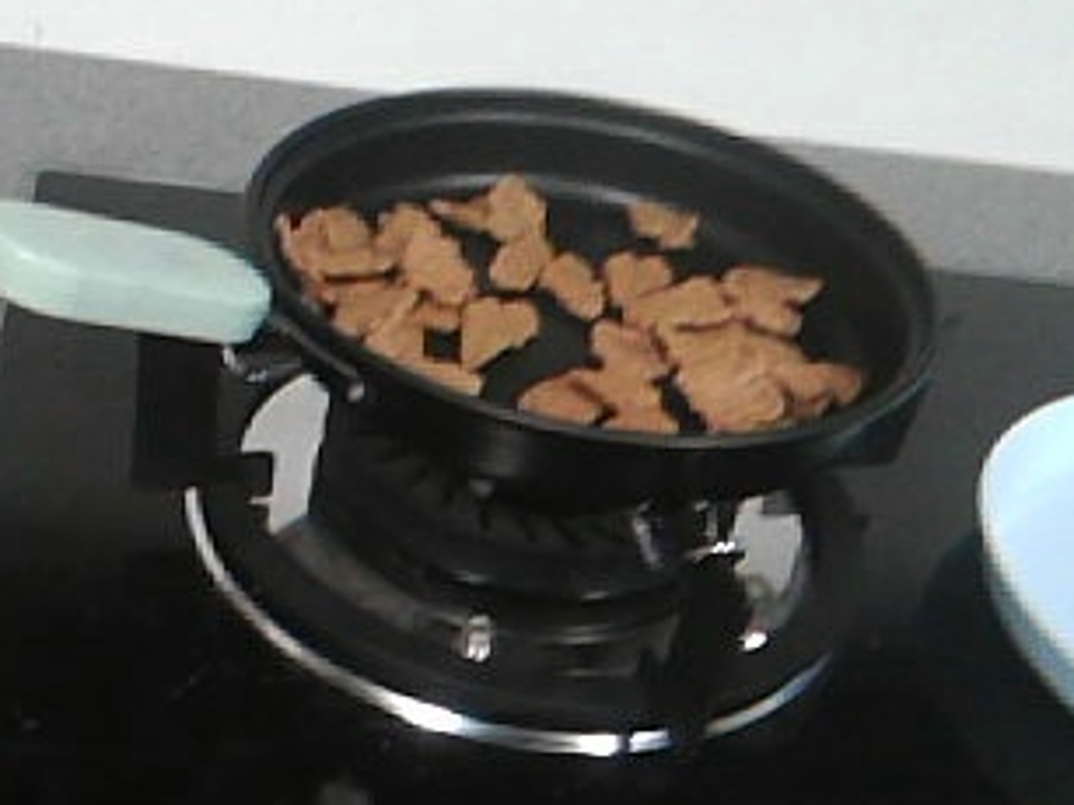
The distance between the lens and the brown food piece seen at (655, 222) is 46.1 cm.
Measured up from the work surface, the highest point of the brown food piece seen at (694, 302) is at 7.8 cm.
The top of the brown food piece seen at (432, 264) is 7.8 cm above the work surface.
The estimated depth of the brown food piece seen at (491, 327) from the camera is 40.8 cm.
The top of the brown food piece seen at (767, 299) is 7.8 cm above the work surface.
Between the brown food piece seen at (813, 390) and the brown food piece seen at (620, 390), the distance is 4.4 cm.
